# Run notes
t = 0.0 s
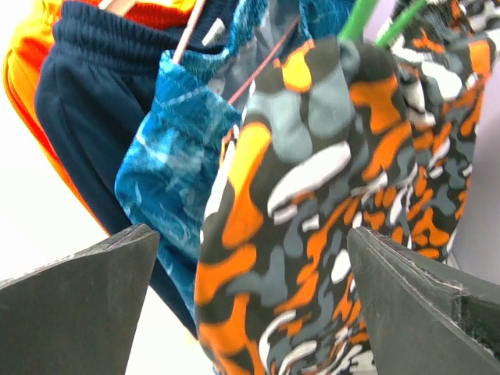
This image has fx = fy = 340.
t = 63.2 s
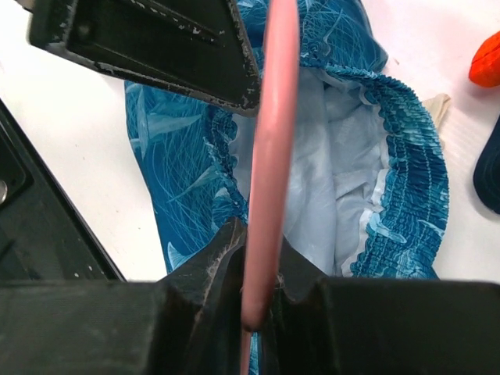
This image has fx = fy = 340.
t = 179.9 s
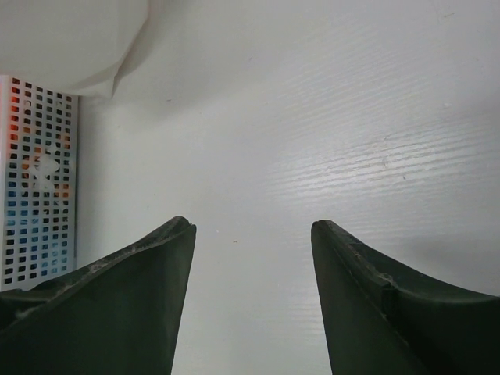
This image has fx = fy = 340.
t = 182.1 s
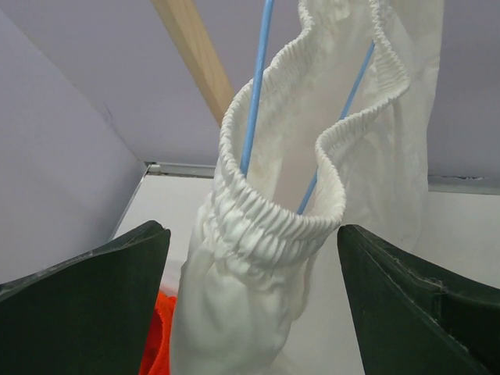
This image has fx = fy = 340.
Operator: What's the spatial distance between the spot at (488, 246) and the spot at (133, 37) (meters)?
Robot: 0.618 meters
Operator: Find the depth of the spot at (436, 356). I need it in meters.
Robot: 0.068 meters
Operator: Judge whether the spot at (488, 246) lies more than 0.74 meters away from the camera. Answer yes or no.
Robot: no
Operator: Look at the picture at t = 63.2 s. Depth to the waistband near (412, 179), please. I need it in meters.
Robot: 0.225 meters
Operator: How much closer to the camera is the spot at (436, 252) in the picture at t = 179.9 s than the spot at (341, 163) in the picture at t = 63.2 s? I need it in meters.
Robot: 0.044 meters
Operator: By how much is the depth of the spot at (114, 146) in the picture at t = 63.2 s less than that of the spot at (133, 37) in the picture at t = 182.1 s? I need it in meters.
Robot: 0.177 meters
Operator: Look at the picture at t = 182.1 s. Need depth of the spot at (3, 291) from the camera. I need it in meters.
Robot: 0.068 meters
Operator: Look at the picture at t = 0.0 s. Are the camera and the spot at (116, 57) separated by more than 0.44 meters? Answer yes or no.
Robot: no
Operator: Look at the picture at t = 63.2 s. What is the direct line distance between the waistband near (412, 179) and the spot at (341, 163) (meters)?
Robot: 0.052 meters
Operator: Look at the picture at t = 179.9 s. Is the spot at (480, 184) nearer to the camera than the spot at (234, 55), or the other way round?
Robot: the spot at (480, 184)
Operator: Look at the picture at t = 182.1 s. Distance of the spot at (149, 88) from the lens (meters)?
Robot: 0.600 meters
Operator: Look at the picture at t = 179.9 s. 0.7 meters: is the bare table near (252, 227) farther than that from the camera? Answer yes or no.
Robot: no
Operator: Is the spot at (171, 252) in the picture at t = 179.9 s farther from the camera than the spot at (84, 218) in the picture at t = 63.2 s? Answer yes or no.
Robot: no
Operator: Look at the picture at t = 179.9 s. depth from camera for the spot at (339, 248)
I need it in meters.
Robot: 0.105 meters
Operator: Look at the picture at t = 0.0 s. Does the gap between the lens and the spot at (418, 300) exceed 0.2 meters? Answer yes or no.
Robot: no
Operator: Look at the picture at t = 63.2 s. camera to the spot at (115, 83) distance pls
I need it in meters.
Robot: 0.352 meters
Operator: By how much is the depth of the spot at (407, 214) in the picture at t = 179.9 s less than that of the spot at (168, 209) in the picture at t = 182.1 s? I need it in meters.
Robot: 0.498 meters
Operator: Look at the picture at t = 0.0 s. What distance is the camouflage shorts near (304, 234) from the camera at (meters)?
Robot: 0.175 meters
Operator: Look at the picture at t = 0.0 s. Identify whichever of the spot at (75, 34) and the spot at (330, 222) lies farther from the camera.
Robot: the spot at (75, 34)
